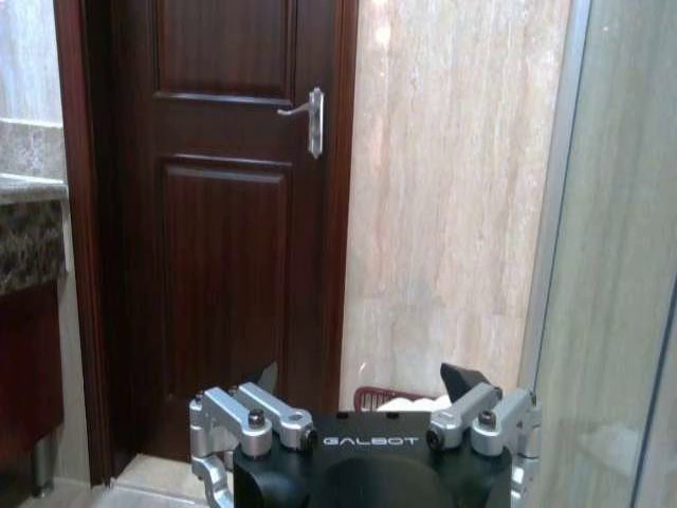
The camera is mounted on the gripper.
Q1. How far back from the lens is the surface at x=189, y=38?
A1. I'd say 39.2 in.

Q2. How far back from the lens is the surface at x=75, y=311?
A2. I'd say 41.2 in.

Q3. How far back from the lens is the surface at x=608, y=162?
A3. I'd say 28.4 in.

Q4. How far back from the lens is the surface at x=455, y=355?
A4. I'd say 36.8 in.

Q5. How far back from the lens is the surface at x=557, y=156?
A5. I'd say 32.4 in.

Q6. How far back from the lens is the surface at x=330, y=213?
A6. I'd say 35.8 in.

